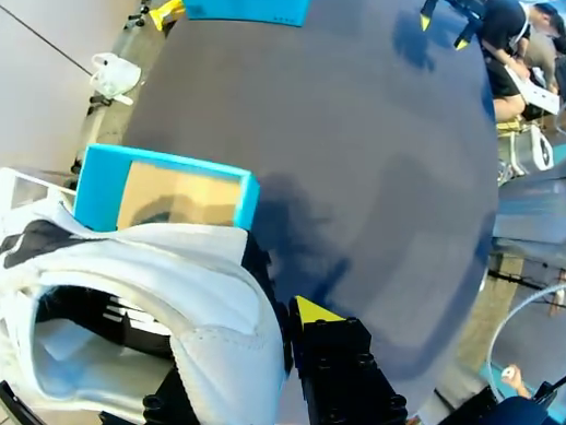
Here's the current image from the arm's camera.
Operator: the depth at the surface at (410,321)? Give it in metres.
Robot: 0.437 m
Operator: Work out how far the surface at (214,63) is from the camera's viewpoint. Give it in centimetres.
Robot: 42.2 cm
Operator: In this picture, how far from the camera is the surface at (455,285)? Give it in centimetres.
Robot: 44.1 cm
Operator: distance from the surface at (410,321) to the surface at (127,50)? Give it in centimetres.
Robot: 226.5 cm
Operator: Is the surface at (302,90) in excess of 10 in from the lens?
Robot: Yes
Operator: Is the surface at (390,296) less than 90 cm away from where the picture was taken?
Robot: Yes
